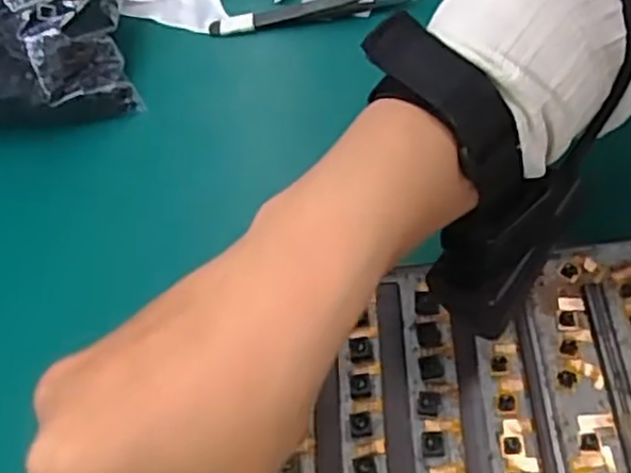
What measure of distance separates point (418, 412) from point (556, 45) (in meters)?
0.151

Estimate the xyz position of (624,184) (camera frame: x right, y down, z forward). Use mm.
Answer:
(138, -23, 330)

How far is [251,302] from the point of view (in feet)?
0.755

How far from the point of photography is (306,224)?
0.235m

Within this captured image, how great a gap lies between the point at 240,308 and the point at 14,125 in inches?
9.83

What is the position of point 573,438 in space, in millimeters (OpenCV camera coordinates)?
(98, 75, 293)

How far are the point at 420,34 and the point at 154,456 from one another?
15.7cm

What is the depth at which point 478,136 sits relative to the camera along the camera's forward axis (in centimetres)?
24.5

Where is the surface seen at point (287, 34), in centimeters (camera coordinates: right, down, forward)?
(-1.6, -11.9, 44.0)

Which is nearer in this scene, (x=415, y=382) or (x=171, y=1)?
(x=415, y=382)

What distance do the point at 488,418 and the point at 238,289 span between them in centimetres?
12.7

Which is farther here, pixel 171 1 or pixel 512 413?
pixel 171 1

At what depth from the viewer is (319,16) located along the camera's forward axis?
17.09 inches

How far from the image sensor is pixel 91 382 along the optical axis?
9.16 inches

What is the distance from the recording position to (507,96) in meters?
0.249

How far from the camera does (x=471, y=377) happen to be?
1.029ft

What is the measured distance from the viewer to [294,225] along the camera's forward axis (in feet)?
0.776

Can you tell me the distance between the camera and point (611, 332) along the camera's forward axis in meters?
0.311

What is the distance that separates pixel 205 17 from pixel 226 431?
290 millimetres

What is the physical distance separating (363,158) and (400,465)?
0.409 feet
